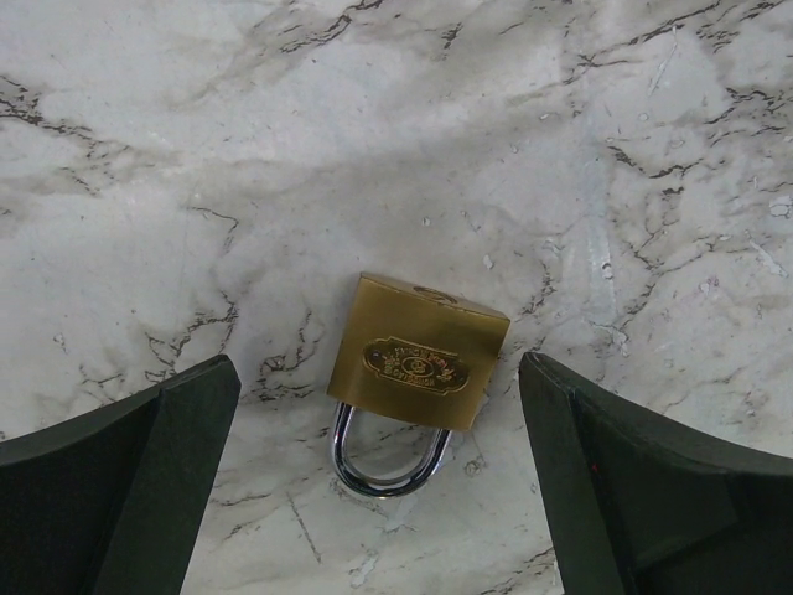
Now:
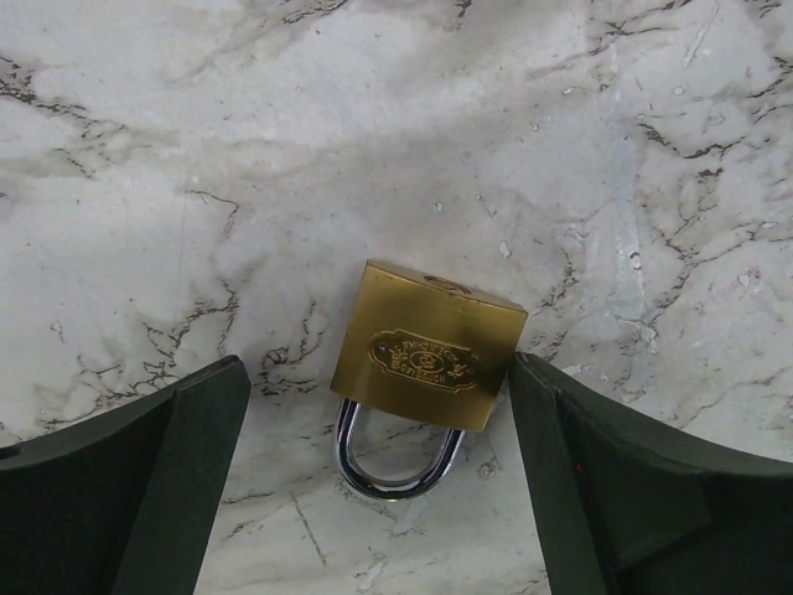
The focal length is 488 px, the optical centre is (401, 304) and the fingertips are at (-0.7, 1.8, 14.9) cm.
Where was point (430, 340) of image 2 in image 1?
[420, 346]
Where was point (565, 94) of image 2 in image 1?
[542, 119]
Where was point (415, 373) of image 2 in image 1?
[407, 378]
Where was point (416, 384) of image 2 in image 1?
[408, 388]
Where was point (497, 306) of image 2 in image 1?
[482, 315]
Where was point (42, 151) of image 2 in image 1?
[48, 170]
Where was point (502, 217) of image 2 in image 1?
[485, 231]
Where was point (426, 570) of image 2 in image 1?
[416, 565]
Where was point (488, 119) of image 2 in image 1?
[472, 141]
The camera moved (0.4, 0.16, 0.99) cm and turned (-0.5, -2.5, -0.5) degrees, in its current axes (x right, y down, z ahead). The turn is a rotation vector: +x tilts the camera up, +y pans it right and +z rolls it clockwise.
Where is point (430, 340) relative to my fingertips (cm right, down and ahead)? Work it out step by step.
Match in image 1: (420, 346)
Lens distortion: small
Without the rotation = (420, 346) rotated by (0.5, 2.5, 0.5) degrees = (441, 342)
Shift in x = 441 - 430 = 11 px
Pixels from centre = 441 - 401 = 40 px
Depth = (focal length * move right - pixels from centre * move ahead) / shift = (488 * 0.4 - 40 * 0.99) / 11 = (195.2 - 39.6) / 11 = 155.6 / 11 = 14.1 cm
Right of the camera = (x - centre x) * depth / focal length = (430 - 401) * 14.1 / 488 = 0.8 cm
Down from the camera = (y - centre y) * depth / focal length = (340 - 304) * 14.1 / 488 = 1.0 cm
Offset = (right, down, depth) - fingertips = (0.8, 1.0, 14.1) - (-0.7, 1.8, 14.9) = (1.5, -0.8, -0.8) cm
Between the fingers? maybe
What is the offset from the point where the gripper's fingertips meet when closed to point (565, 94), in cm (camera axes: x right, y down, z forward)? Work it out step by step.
Match in image 1: (542, 119)
Lens distortion: small
Without the rotation = (542, 119) rotated by (0.5, 2.5, 0.5) degrees = (568, 113)
Shift in y = 113 - 94 = 19 px
Pixels from centre = 113 - 304 = -191 px
Depth = (focal length * move down - pixels from centre * move ahead) / shift = (488 * 0.16 - (-191) * 0.99) / 19 = (78.08 - (-189.09)) / 19 = 267.17 / 19 = 14.1 cm
Right of the camera = (x - centre x) * depth / focal length = (565 - 401) * 14.1 / 488 = 4.7 cm
Down from the camera = (y - centre y) * depth / focal length = (94 - 304) * 14.1 / 488 = -6.1 cm
Offset = (right, down, depth) - fingertips = (4.7, -6.1, 14.1) - (-0.7, 1.8, 14.9) = (5.4, -7.9, -0.8) cm
Between the fingers? no
